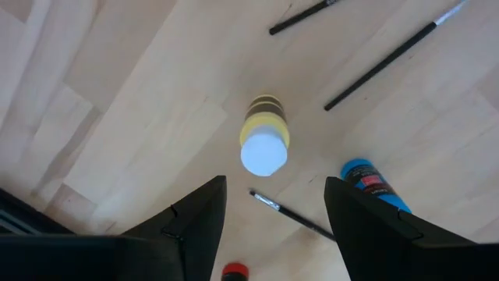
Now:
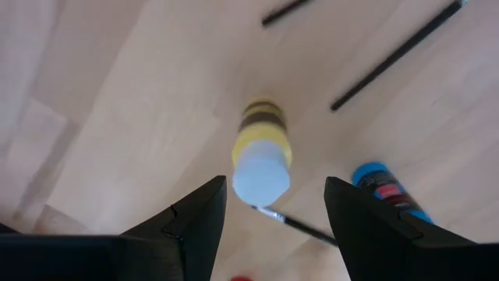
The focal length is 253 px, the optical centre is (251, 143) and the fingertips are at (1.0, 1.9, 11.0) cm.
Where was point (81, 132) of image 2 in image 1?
[102, 118]
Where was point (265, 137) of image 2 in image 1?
[268, 125]
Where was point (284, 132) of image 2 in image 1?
[284, 123]
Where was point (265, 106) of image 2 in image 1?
[268, 101]
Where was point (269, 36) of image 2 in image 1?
[275, 43]
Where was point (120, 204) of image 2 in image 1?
[130, 185]
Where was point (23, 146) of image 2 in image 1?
[49, 128]
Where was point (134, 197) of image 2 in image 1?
[144, 179]
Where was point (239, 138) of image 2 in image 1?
[246, 125]
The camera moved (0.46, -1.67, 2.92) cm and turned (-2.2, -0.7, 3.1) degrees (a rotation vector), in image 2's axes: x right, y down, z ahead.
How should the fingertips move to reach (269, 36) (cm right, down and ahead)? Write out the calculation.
Match in image 1: (275, 43)
Lens distortion: small
Corrected for the turn = (275, 43) rotated by (2.2, 0.7, -3.1) degrees = (273, 30)
Parallax in y = 30 − 36 = -6 px, too small to triangulate
Estimated depth ≈ 18.1 cm
Right of the camera = (x − centre x) × depth ÷ focal length = (269 − 251) × 18.1 ÷ 253 = 1.3 cm
Down from the camera = (y − centre y) × depth ÷ focal length = (36 − 143) × 18.1 ÷ 253 = -7.7 cm
From the fingertips = (right, down, depth) − fingertips = (1.3, -7.7, 18.1) − (1.0, 1.9, 11.0) = (0.3, -9.6, 7.1) cm
Would the fingertips close on that exact spot? no
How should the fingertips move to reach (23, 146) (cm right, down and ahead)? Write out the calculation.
Match in image 1: (49, 128)
Lens distortion: small
Corrected for the turn = (49, 128) rotated by (2.2, 0.7, -3.1) degrees = (53, 129)
Parallax in x = 53 − 23 = 30 px
Pixels from centre = 53 − 251 = -198 px
Depth = (focal length × move right − pixels from centre × move ahead) ÷ parallax = (253 × 0.46 − (-198) × 2.92) ÷ 30 = (116.38 − (-578.16)) ÷ 30 = 694.54 ÷ 30 = 23.2 cm
Right of the camera ≈ -21.3 cm
Down from the camera ≈ 0.3 cm
From the fingertips = (right, down, depth) − fingertips = (-21.3, 0.3, 23.2) − (1.0, 1.9, 11.0) = (-22.3, -1.6, 12.2) cm
Would the fingertips close on that exact spot? no
